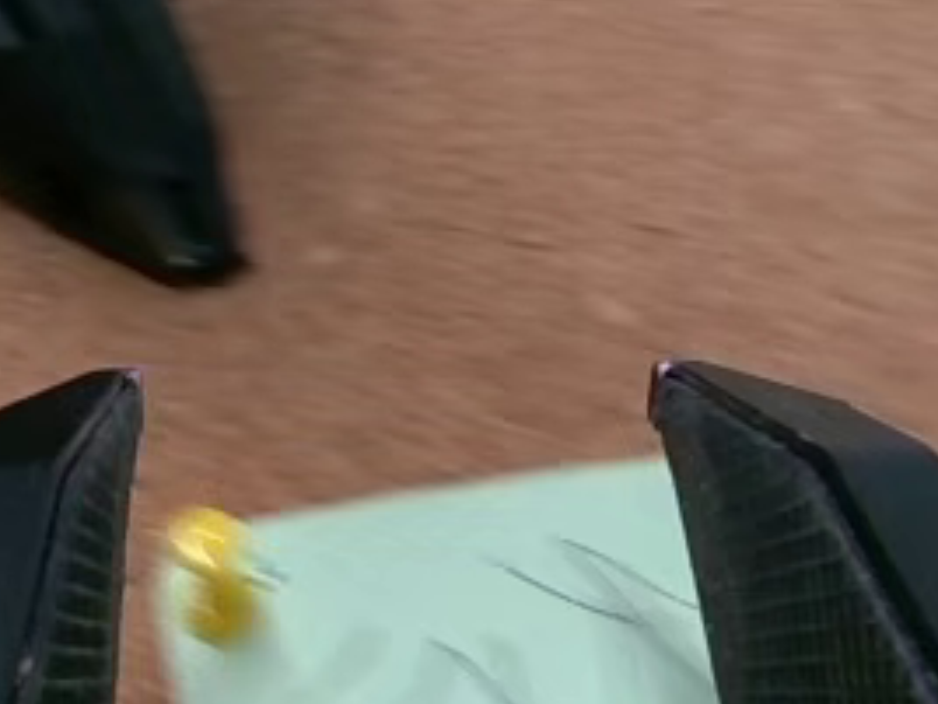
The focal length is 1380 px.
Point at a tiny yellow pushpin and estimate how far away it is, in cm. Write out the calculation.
Pixel: (204, 541)
Endpoints: (204, 508), (220, 647)
Size in pixels = sqrt((220 - 204)^2 + (647 - 508)^2) = 140 px
Real size ≈ 1.4 cm
Depth = focal length * real size / size in pixels = 1380 * 1.4 / 140 = 13.8 cm
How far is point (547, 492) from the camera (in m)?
0.147
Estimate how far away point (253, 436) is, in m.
0.152
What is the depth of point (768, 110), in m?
0.197
